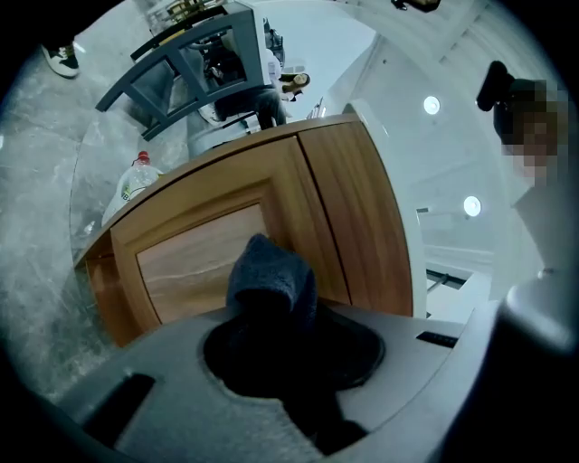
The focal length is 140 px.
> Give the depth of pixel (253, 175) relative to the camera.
Approximately 114mm.
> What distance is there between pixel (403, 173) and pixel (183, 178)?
Approximately 221mm.
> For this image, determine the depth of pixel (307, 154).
Approximately 112mm.
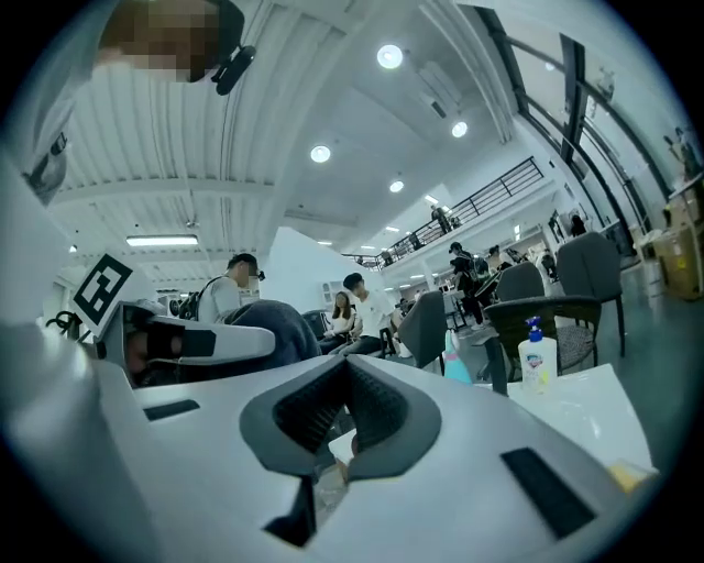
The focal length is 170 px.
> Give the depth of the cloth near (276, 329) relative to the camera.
Approximately 147mm.
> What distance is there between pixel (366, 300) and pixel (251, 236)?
Approximately 2629mm.
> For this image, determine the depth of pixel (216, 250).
Approximately 2958mm.
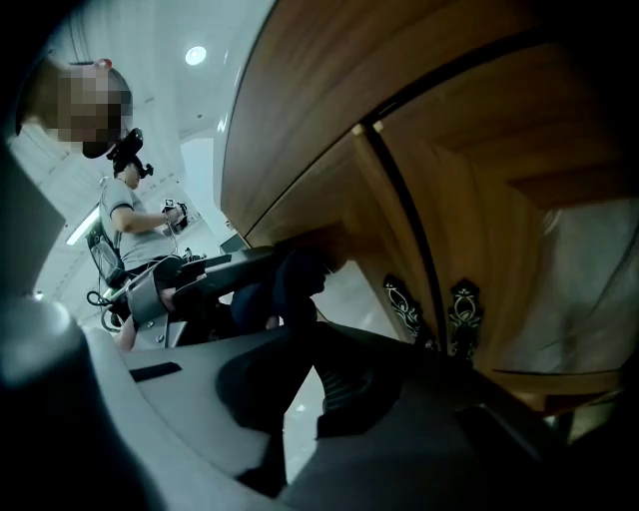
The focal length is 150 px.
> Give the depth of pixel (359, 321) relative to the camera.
Approximately 186mm.
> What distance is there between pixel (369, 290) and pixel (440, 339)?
Approximately 79mm.
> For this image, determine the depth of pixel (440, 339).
Approximately 97mm.
